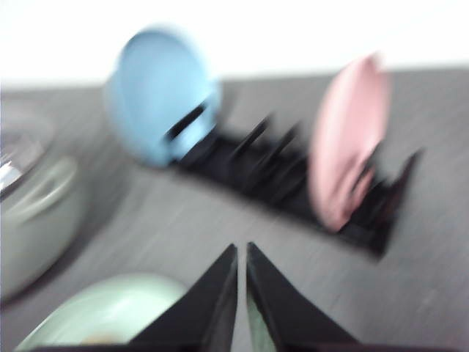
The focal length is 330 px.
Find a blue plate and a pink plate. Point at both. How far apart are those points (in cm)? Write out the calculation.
Blue plate: at (162, 95), depth ~ 53.9 cm
Pink plate: at (348, 139), depth ~ 44.7 cm
Offset in the image plane ~ 28.4 cm
Depth offset = 53.9 - 44.7 = 9.2 cm
Distance = sqrt(offset in the image plane**2 + depth offset**2) = sqrt(28.4**2 + 9.2**2) = 29.9 cm
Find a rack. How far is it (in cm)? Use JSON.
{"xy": [293, 187], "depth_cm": 48.2}
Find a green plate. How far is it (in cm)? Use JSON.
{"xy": [110, 311], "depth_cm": 36.0}
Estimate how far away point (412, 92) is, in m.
0.679
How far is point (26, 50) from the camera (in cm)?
75.1
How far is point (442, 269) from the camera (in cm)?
38.6
